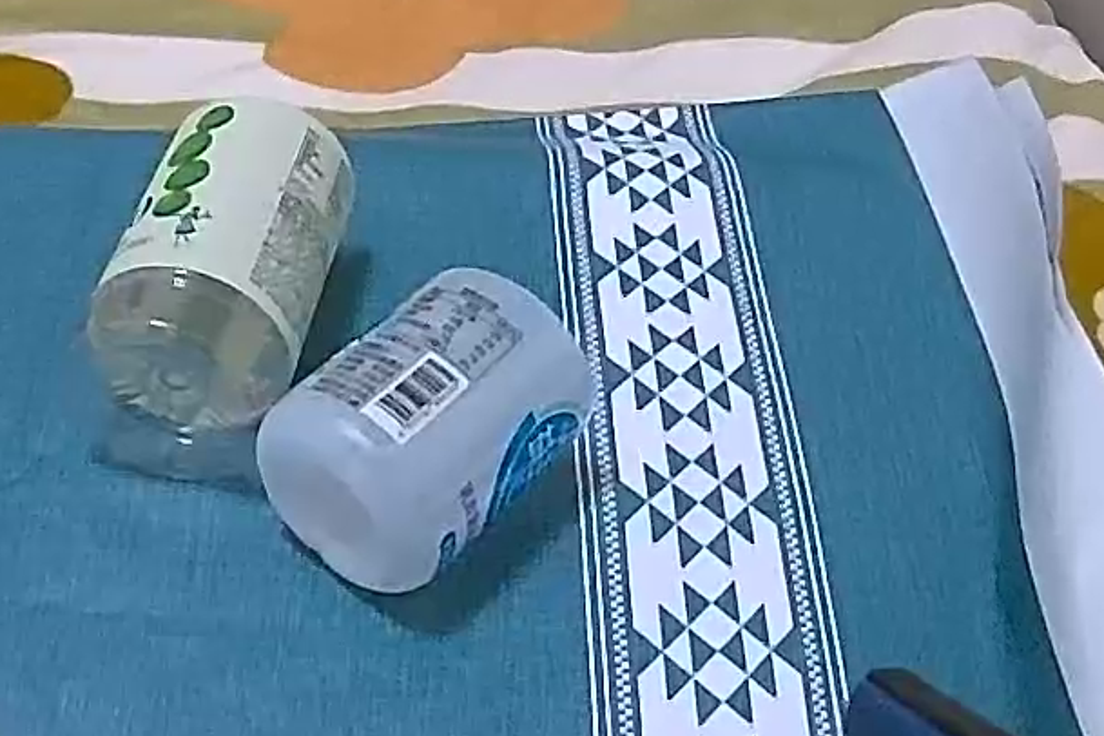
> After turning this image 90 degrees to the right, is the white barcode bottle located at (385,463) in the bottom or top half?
top
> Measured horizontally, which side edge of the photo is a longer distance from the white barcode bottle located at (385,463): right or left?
right
